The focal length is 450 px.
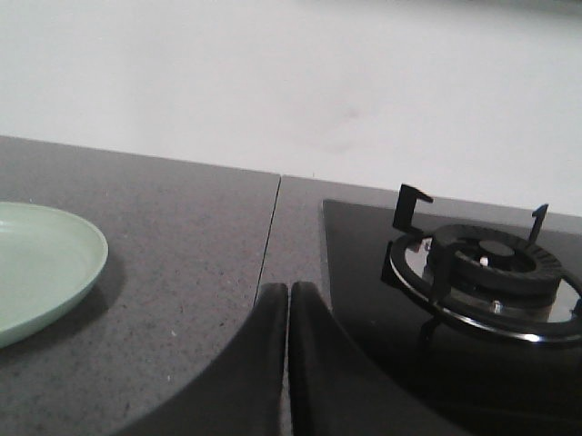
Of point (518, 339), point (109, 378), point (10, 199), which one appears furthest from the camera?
point (10, 199)

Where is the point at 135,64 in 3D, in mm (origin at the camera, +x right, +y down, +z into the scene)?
(-218, -194, 628)

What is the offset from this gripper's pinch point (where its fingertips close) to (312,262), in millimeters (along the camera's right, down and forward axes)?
(18, 24, 277)

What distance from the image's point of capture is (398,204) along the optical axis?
18.83 inches

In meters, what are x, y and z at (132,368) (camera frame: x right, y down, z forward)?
(-0.090, 0.094, 0.255)

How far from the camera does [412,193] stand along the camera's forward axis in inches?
18.72

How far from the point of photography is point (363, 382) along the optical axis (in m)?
0.073

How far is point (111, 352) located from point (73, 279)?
77 mm

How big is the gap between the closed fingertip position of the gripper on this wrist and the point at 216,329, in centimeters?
19.0

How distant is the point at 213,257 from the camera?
1.272ft

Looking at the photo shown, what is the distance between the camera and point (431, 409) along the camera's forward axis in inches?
9.84

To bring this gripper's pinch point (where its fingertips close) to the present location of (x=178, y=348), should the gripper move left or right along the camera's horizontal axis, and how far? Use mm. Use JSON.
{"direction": "left", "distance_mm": 69}

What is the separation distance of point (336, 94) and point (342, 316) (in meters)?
0.394

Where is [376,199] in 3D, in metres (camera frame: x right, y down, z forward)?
(0.112, -0.004, 0.591)

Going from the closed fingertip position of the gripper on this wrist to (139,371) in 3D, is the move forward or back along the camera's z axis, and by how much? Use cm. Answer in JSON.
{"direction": "forward", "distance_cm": 13.3}

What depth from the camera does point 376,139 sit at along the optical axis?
25.81 inches

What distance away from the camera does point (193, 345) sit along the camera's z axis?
0.278 metres

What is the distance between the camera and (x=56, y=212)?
0.383 metres

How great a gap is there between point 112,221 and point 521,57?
1.830 feet

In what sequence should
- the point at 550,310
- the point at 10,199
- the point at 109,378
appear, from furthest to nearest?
the point at 10,199
the point at 550,310
the point at 109,378

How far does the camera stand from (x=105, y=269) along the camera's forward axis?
0.352 meters

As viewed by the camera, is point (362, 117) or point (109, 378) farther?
point (362, 117)

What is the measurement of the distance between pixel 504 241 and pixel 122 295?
327 mm

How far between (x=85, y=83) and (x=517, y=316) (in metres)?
0.607

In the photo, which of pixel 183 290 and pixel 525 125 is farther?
pixel 525 125

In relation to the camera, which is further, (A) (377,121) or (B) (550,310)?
(A) (377,121)

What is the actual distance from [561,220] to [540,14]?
0.934 feet
